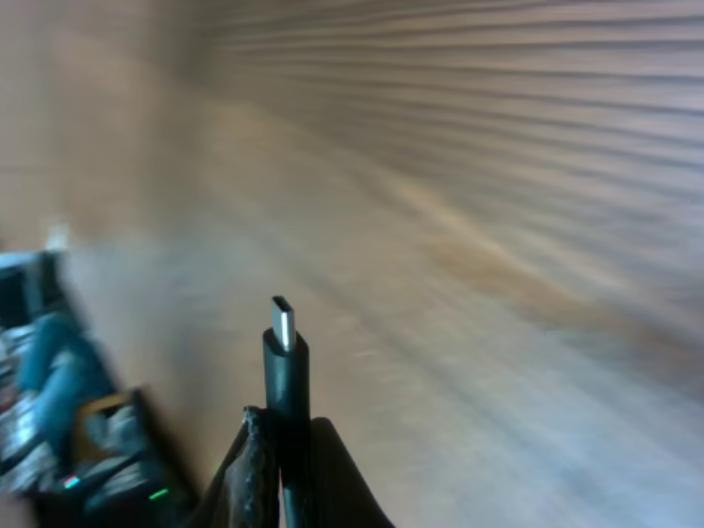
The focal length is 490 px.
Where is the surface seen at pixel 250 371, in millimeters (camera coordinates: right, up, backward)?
(-73, -77, -340)

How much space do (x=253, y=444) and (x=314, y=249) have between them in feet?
0.643

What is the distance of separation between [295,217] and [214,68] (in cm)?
12.9

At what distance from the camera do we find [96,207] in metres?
0.569

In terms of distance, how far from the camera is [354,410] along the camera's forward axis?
0.863 feet

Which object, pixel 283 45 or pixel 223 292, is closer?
pixel 283 45

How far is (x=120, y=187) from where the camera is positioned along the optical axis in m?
0.493

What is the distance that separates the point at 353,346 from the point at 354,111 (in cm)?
11.8

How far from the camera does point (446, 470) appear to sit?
0.222m

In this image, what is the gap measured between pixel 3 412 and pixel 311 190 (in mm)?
1984

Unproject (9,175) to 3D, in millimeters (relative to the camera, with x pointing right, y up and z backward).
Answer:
(-531, 137, -699)

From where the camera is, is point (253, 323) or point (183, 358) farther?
point (183, 358)

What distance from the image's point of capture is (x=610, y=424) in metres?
0.168

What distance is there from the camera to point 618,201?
157 mm

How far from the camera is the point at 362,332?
25.0cm

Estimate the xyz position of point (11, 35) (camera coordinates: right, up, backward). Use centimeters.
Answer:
(-48.9, 32.9, -64.5)

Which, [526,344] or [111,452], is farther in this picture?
[111,452]

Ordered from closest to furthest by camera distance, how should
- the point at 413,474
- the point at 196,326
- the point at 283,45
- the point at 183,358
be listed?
the point at 413,474 → the point at 283,45 → the point at 196,326 → the point at 183,358

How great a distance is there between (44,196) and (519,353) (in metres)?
0.804

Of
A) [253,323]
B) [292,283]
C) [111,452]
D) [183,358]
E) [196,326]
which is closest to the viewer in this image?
[292,283]

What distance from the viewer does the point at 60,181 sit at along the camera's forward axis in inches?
27.27

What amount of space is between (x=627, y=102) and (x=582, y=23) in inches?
1.14

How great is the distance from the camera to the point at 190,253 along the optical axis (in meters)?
0.388
